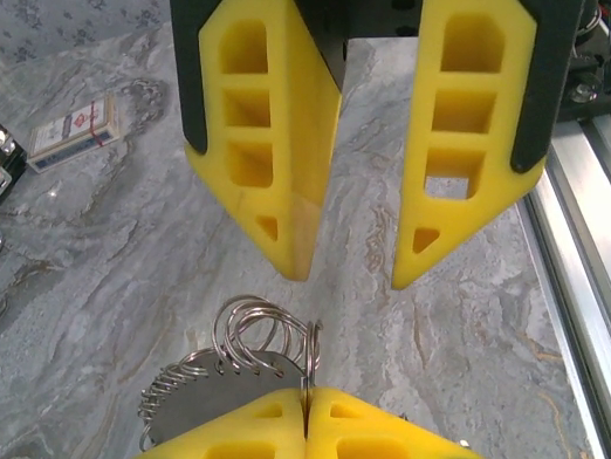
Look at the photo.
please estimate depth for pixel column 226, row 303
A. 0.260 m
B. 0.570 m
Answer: A. 0.260 m
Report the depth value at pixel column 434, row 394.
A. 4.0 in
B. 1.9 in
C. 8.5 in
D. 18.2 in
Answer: C. 8.5 in
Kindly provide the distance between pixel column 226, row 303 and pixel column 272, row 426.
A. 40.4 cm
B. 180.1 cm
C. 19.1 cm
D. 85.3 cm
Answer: C. 19.1 cm
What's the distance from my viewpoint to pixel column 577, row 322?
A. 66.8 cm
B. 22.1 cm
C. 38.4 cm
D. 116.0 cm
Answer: B. 22.1 cm
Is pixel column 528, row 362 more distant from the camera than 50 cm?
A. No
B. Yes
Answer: A. No
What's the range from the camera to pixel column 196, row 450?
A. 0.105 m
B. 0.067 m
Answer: B. 0.067 m
